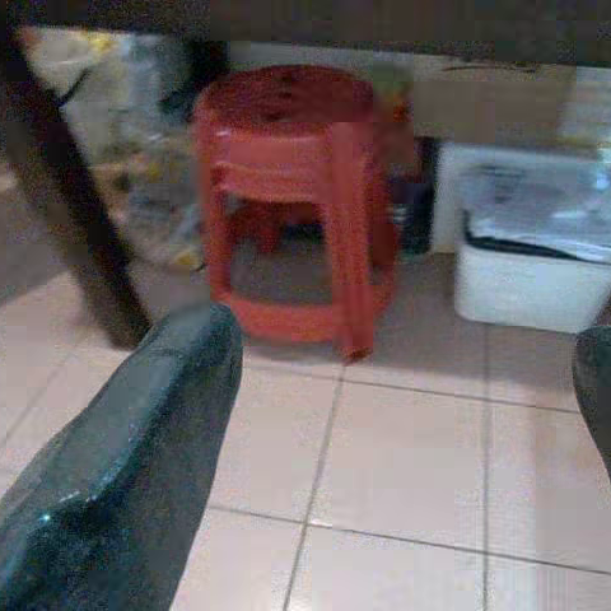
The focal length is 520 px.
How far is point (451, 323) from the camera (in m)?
1.112
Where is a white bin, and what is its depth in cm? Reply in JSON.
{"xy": [545, 261], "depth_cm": 95.6}
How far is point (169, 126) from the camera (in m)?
1.048
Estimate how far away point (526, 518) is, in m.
0.836
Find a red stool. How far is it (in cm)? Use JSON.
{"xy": [298, 192], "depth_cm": 80.2}
